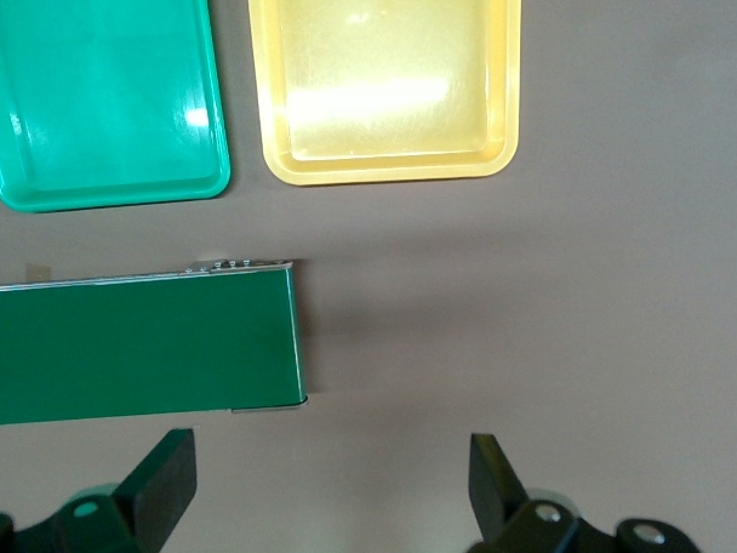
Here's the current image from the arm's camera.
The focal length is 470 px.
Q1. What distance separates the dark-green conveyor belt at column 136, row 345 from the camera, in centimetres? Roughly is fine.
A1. 49 centimetres.

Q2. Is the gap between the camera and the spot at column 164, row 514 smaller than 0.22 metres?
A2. Yep.

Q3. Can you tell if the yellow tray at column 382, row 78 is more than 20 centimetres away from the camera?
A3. Yep.

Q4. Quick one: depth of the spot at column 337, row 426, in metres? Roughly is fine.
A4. 0.59 metres.

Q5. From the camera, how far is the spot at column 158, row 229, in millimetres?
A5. 531 millimetres.

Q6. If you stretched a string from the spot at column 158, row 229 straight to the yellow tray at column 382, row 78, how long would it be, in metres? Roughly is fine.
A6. 0.30 metres.

